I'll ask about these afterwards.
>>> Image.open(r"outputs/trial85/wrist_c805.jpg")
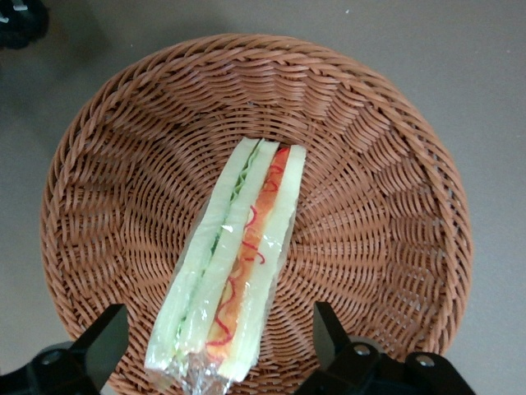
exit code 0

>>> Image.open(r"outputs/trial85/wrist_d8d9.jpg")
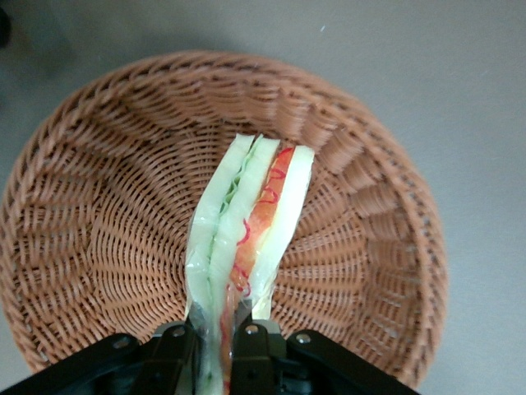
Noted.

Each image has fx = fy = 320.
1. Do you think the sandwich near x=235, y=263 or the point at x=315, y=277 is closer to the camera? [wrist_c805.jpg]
sandwich near x=235, y=263
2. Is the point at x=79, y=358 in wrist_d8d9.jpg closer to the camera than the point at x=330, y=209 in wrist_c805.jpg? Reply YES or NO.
YES.
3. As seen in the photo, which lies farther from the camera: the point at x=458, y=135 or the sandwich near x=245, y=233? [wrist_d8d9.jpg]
point at x=458, y=135
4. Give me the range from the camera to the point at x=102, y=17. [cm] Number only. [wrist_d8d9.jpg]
23.1
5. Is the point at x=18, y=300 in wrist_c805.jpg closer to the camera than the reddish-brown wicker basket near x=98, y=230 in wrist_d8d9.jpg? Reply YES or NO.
NO.
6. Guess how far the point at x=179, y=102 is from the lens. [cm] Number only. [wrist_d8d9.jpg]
20.4
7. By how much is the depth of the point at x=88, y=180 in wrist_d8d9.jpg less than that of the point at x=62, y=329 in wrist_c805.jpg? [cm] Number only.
7.5
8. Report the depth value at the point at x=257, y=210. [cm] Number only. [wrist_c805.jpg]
18.4
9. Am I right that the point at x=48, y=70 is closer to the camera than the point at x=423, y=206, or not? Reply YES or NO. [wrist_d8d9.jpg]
NO.
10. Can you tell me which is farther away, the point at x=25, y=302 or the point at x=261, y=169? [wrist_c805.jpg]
point at x=25, y=302
